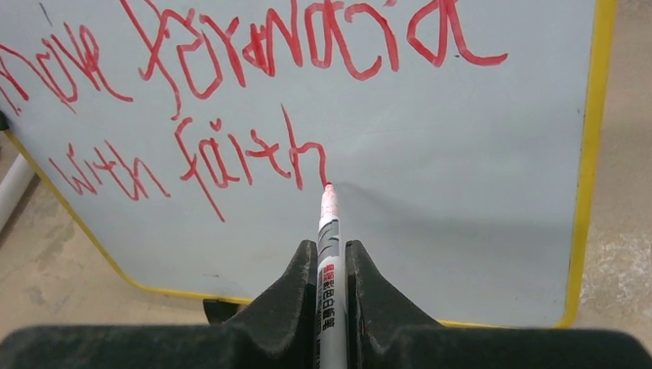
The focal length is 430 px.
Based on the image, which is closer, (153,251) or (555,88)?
(555,88)

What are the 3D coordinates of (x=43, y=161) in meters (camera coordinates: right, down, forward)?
(-0.198, -0.016, 0.301)

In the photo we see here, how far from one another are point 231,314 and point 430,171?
0.721 feet

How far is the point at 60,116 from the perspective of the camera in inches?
10.42

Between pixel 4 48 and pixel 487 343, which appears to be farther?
pixel 4 48

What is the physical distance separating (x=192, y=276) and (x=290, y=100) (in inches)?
7.64

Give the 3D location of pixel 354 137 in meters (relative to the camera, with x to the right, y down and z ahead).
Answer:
(0.014, -0.022, 0.201)

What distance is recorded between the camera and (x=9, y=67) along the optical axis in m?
0.253

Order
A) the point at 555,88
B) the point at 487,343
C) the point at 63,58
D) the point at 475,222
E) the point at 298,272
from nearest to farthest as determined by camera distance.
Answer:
the point at 487,343, the point at 298,272, the point at 555,88, the point at 475,222, the point at 63,58

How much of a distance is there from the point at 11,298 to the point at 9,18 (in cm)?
36.1

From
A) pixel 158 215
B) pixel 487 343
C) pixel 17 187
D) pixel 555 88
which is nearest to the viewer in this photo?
pixel 487 343

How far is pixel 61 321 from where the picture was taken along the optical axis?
1.378ft

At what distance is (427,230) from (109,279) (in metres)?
0.341

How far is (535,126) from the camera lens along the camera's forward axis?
168mm

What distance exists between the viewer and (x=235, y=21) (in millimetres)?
187

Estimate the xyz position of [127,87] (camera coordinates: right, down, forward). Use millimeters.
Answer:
(-106, -52, 231)

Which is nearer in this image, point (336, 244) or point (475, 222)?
point (336, 244)

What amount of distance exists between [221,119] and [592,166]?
0.570ft

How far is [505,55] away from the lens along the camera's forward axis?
157 millimetres

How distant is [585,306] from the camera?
26.0 centimetres

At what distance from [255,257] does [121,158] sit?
4.15 inches

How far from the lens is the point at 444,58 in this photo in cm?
16.5

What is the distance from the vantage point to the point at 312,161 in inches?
8.63
